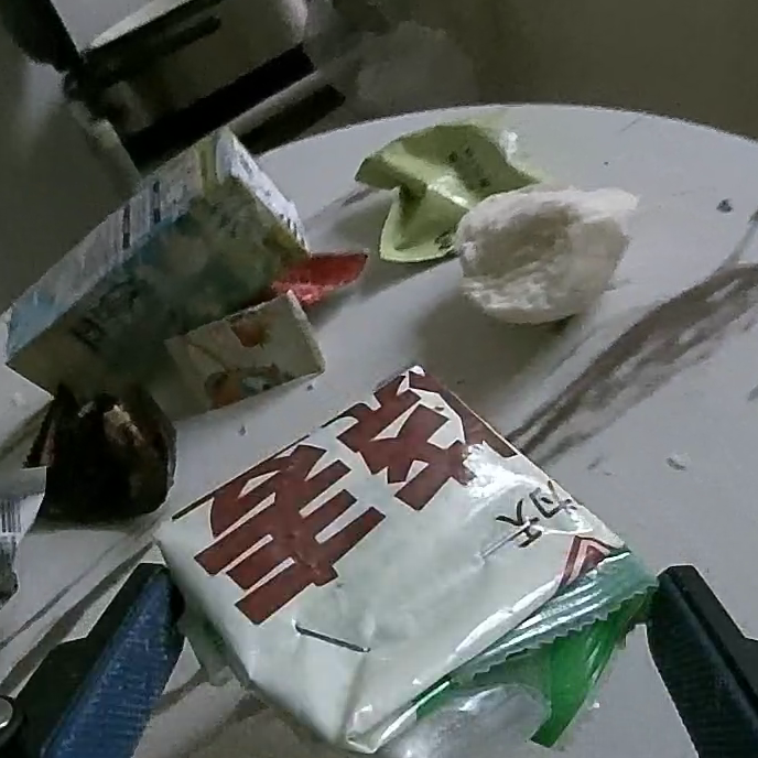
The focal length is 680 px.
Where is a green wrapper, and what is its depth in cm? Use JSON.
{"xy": [440, 183], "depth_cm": 26.5}
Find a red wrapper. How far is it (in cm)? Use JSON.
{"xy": [324, 271], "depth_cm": 25.9}
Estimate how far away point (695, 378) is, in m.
0.186
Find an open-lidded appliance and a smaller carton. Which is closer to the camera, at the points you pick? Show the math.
Open-lidded appliance: at (197, 40), depth ≈ 71.5 cm
Smaller carton: at (241, 348), depth ≈ 23.4 cm
Depths: 23.4 < 71.5
Closer: smaller carton
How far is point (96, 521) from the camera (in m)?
0.228
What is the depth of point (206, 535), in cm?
9.7
